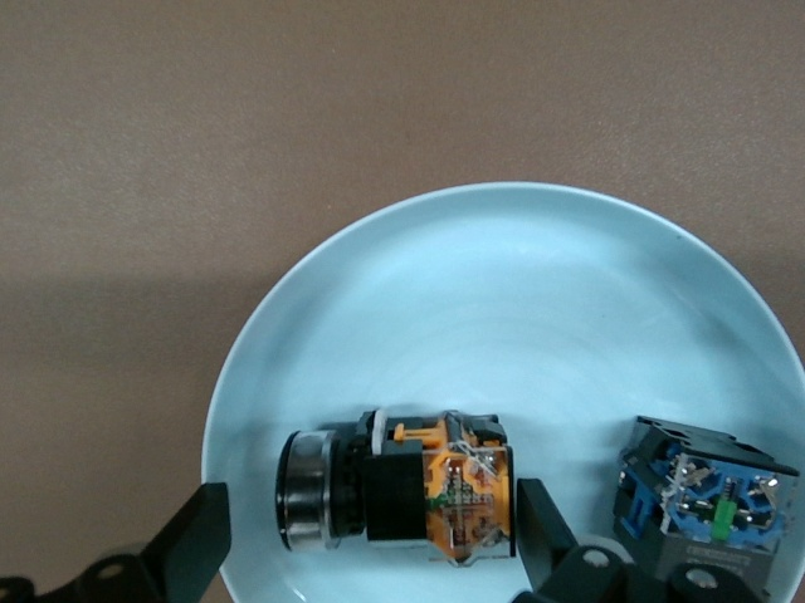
### Should the end effector go left or right so it's aligned with the blue plate located at [528, 302]?
right

### What's the distance to the blue plate located at [528, 302] from the camera position in centimetres?
15.4

### For the gripper to line up with the blue plate located at [528, 302], what vertical move in the end effector's frame is needed in centimetres? Use signs: + is up.
+6.4

